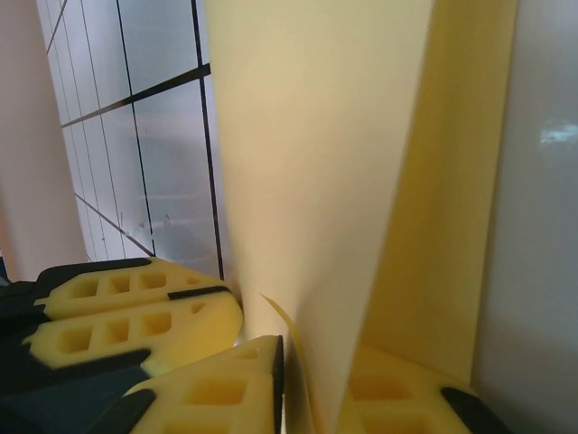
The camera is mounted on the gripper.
Query: camera to the point at [240, 158] distance pls
Measure in cm. Leave out the unit.
Result: 11.7
Query: how far away is the point at [43, 140] from the camera in this shot
Measure in cm. Leave out the unit.
Result: 54.6
Query: At what distance from the camera does the point at [413, 281] appear? Measure in cm. Leave out the unit.
Result: 7.3
Query: is the camera less than 40 centimeters away from the point at [84, 252]
Result: no
Query: Compute the depth of the point at [457, 335] in camera coordinates. Measure in cm. Leave out the unit.
Result: 6.8
Query: The point at [308, 37] — depth? Measure in cm. Leave out the unit.
Result: 8.1
Query: Taking 3.9 centimeters as the threshold, is the point at [55, 377] beyond it from the camera?
Result: yes
Query: what is distance between the point at [43, 140] and the point at [457, 335]
Measure in cm. Leave out the unit.
Result: 64.7
